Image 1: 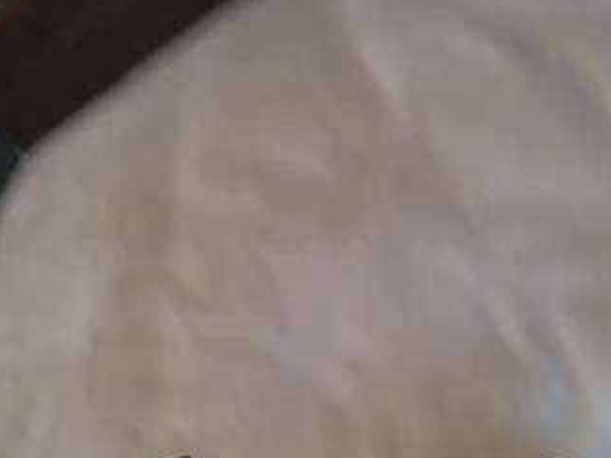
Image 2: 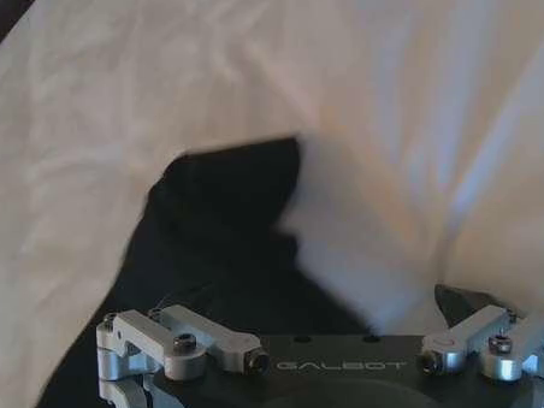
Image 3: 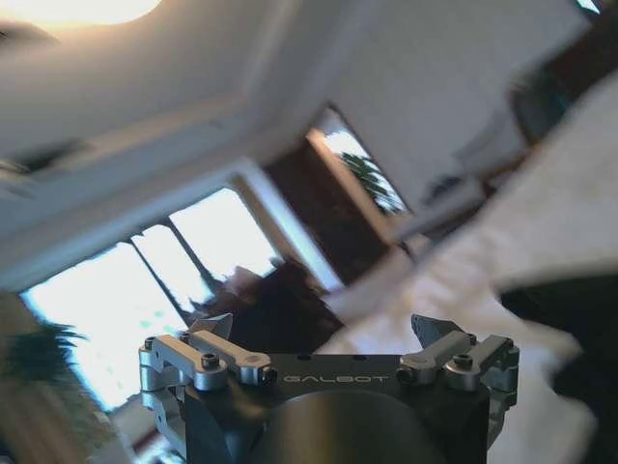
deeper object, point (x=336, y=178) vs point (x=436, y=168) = point (x=336, y=178)
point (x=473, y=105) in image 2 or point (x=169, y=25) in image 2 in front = point (x=473, y=105) in image 2
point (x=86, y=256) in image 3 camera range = 381 centimetres
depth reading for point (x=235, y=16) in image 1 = 143 centimetres
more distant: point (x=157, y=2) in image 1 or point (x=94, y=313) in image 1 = point (x=157, y=2) in image 1
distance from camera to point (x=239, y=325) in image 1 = 60 centimetres
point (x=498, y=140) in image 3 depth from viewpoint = 332 centimetres
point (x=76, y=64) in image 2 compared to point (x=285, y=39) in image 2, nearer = point (x=285, y=39) in image 2
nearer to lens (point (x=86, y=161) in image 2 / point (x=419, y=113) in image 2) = point (x=419, y=113) in image 2
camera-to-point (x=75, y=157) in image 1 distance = 138 centimetres
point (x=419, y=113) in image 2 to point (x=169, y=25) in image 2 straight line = 35 centimetres
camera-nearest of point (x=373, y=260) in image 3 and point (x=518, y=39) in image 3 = point (x=518, y=39) in image 3
